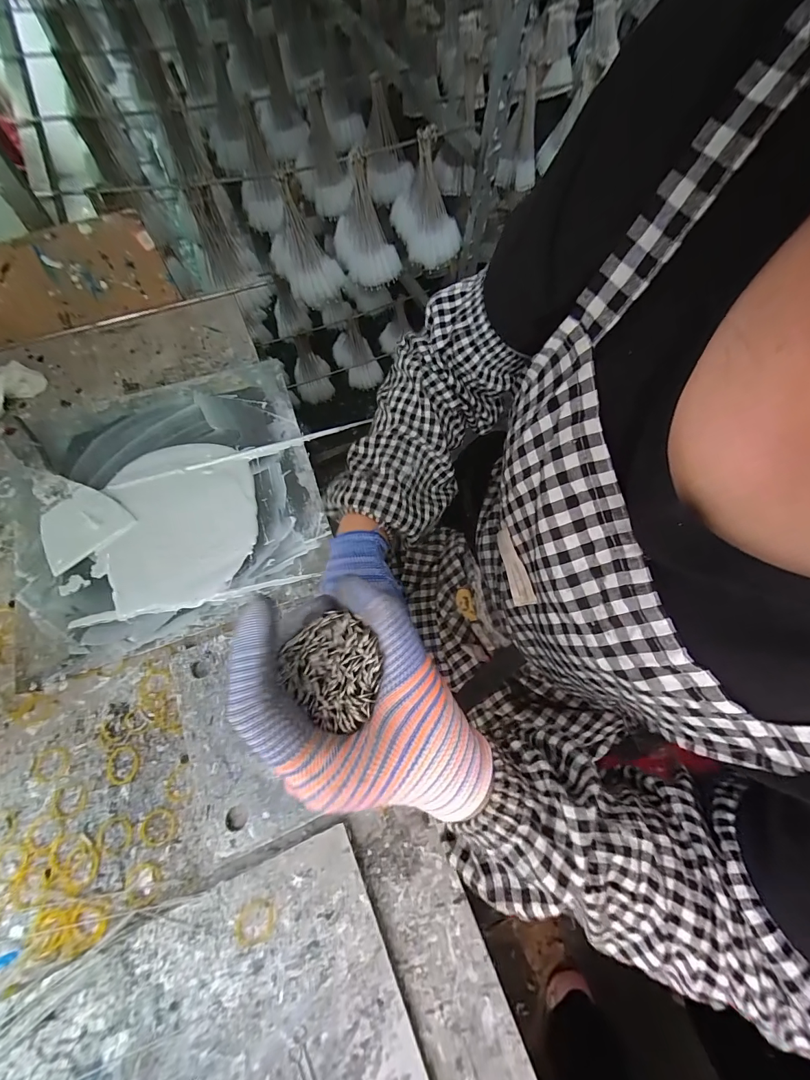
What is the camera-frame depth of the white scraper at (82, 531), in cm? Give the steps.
Edges: (49, 568), (131, 513)
Real size parallel to the image plane ≈ 11.3 cm
Size in pixels = √((131 − 49)² + (568 − 513)²) = 99 px
Focal length ≈ 380 px
Depth = focal length × real size ÷ size in pixels = 380 × 11.3 ÷ 99 = 43.4 cm
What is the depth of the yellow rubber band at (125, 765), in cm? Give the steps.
Edges: (123, 745), (123, 785)
Real size parallel to the image plane ≈ 3.8 cm
Size in pixels = 785 − 745 = 40 px
Depth = focal length × real size ÷ size in pixels = 380 × 3.8 ÷ 40 = 36.1 cm
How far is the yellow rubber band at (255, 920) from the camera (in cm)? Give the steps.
Edges: (254, 899), (254, 947)
Real size parallel to the image plane ≈ 4.0 cm
Size in pixels = 947 − 899 = 48 px
Depth = focal length × real size ÷ size in pixels = 380 × 4.0 ÷ 48 = 31.7 cm
